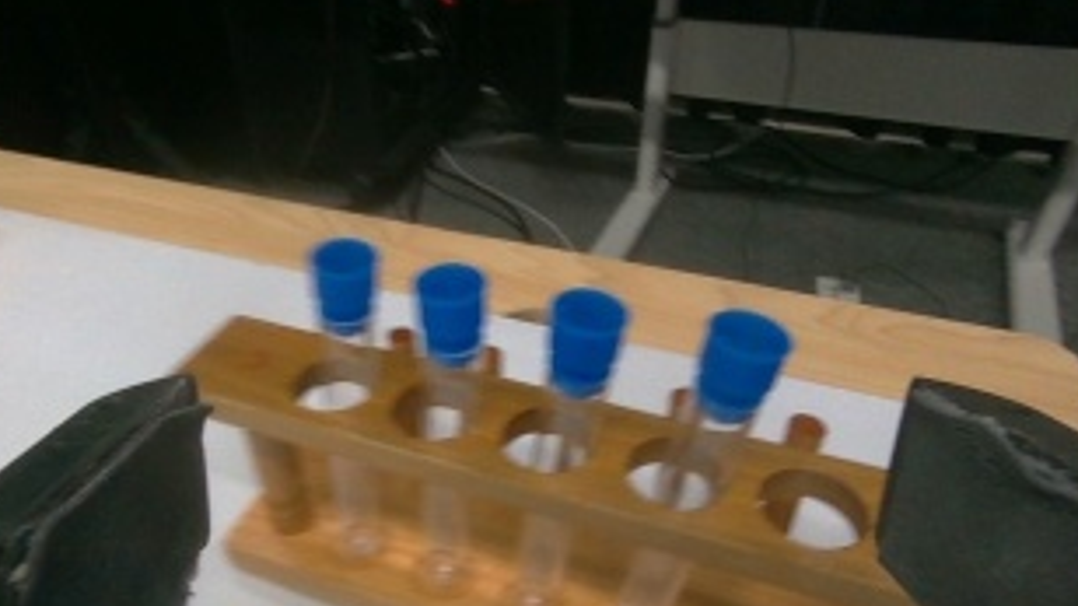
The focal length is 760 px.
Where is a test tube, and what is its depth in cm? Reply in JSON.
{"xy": [747, 345], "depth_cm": 14.6}
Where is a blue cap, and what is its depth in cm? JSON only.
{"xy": [586, 324], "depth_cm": 15.3}
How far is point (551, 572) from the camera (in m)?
0.22
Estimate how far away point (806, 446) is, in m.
0.20
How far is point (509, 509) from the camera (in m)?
0.26
